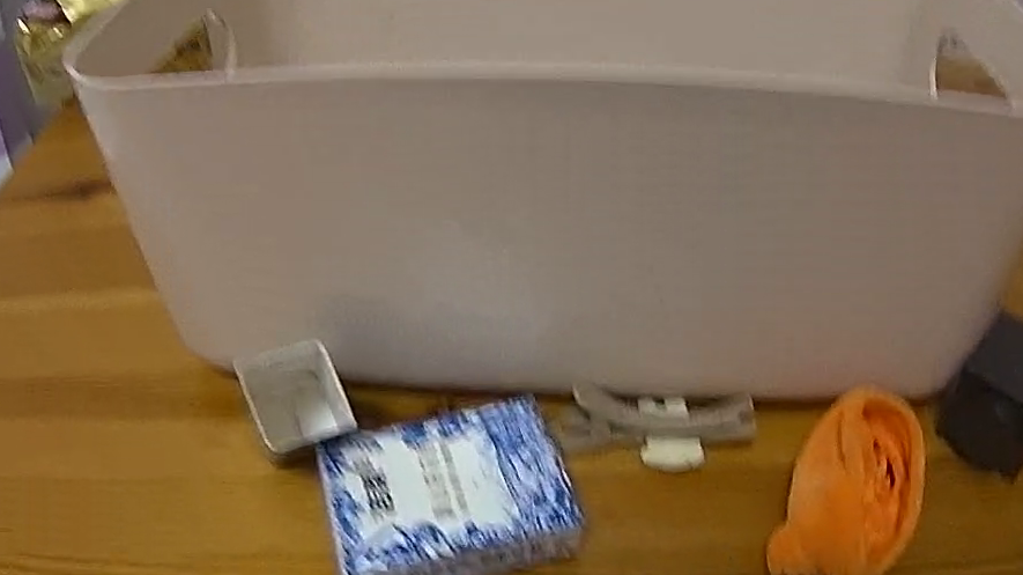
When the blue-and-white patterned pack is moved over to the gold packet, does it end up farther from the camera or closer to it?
farther
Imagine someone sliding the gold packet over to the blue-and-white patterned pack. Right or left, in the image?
right
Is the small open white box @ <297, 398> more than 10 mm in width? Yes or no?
yes
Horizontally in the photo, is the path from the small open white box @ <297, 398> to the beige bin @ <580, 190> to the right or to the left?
right
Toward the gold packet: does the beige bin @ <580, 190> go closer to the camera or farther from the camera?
farther
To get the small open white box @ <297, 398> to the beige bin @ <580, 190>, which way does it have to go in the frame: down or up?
up
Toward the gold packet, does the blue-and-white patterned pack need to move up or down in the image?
up
